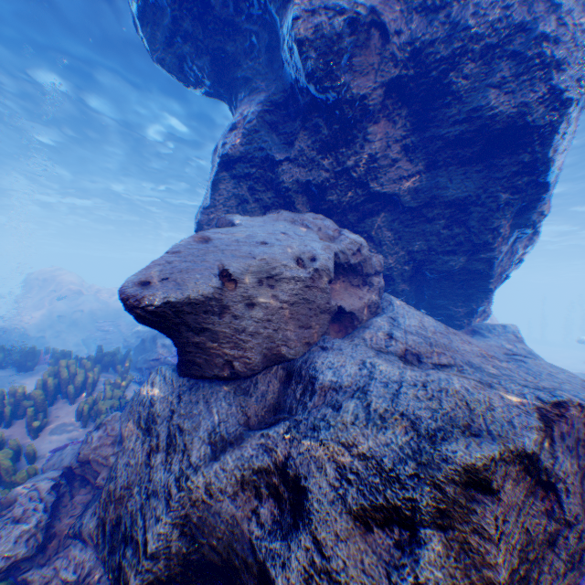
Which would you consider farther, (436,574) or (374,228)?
(374,228)

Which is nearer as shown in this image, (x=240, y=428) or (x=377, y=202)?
(x=240, y=428)

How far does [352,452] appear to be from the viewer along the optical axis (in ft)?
6.77

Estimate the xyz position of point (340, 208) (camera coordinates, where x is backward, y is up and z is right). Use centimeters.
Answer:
(-535, 153, 88)

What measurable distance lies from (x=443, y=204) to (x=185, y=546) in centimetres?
570

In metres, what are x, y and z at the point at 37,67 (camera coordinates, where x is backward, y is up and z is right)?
(-11.61, 8.94, -10.10)

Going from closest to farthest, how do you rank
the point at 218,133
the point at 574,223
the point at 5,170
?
the point at 218,133 < the point at 5,170 < the point at 574,223

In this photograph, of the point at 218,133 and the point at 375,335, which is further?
the point at 218,133

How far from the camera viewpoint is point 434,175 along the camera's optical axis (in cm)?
498

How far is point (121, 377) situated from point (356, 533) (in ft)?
24.0

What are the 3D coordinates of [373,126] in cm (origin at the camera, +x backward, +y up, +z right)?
(-461, 261, 127)

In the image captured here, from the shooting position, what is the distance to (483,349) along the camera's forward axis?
175 inches

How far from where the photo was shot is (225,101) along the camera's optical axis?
20.2 ft

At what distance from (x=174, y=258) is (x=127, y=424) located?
1.82 meters

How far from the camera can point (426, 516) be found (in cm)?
179

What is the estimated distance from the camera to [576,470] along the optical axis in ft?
7.41

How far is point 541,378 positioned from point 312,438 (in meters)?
2.93

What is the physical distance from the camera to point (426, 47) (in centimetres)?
420

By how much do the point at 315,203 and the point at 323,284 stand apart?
7.06ft

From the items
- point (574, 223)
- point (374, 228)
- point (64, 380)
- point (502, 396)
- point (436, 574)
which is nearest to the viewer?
point (436, 574)

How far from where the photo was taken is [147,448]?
2.70m

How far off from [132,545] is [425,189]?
231 inches

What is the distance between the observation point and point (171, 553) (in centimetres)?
212
